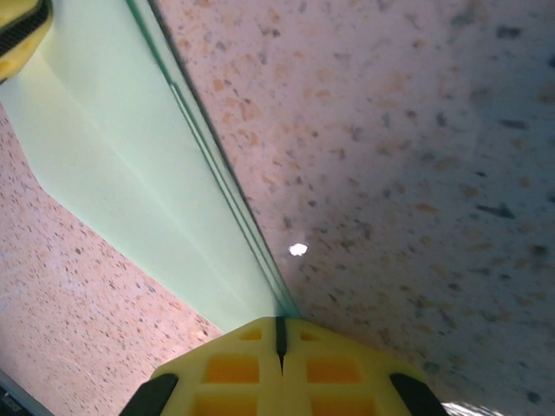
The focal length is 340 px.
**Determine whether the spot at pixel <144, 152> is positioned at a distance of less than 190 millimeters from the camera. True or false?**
true

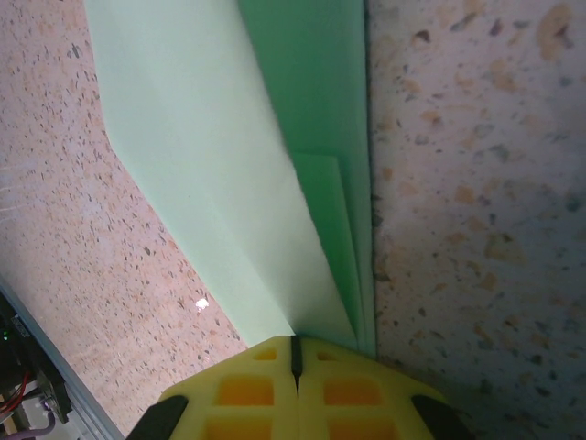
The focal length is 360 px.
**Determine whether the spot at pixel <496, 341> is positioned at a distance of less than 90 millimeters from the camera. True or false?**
true

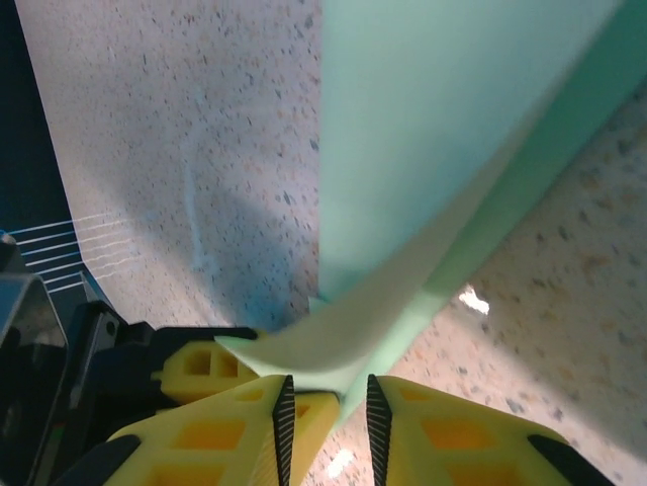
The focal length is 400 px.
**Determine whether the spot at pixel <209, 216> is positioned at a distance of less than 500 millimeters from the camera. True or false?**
true

